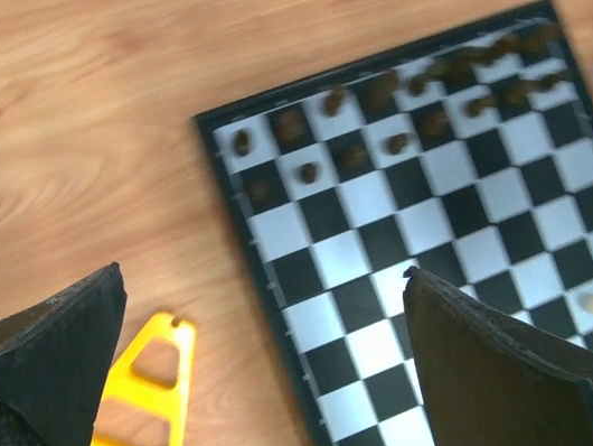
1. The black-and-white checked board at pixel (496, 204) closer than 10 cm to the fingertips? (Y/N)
N.
